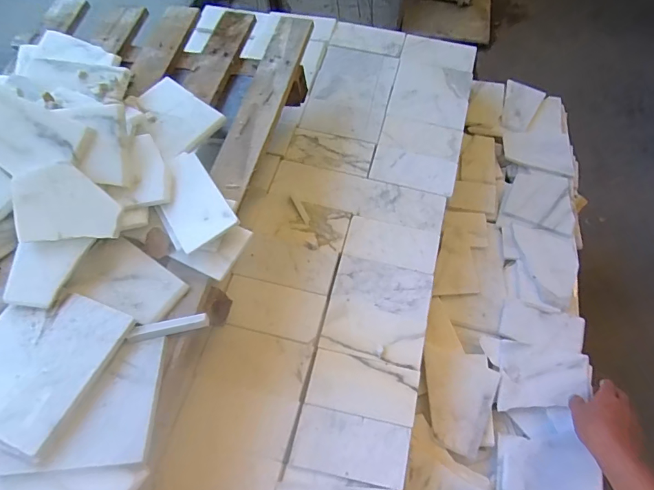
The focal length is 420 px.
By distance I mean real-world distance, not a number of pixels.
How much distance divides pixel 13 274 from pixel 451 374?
0.61m

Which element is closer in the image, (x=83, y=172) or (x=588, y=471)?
(x=83, y=172)

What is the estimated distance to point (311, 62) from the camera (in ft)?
2.89

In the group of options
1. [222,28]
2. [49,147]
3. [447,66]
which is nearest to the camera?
[49,147]

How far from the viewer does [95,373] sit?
1.516 ft

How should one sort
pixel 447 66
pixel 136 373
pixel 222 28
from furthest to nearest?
pixel 447 66 → pixel 222 28 → pixel 136 373

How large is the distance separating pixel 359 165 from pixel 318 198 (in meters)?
0.10

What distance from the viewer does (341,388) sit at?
0.58 meters

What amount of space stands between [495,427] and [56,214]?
2.248ft

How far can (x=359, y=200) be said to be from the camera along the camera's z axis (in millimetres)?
716

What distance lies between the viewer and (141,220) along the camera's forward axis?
0.53 meters

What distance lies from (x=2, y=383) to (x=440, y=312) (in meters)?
0.61

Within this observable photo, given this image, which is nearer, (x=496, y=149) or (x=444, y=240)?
(x=444, y=240)

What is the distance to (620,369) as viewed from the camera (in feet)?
4.84

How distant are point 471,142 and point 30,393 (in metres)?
0.90

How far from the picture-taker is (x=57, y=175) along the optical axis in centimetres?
49.5

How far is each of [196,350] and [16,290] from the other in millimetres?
218

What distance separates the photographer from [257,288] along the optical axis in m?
0.65

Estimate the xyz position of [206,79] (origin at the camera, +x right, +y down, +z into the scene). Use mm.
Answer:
(-188, -262, 680)

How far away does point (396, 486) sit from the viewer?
1.728ft

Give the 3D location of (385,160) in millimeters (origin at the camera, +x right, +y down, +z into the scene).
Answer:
(109, -154, 756)

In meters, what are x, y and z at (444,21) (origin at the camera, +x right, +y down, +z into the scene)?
(0.608, -1.145, 2.094)

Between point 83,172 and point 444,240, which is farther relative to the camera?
point 444,240
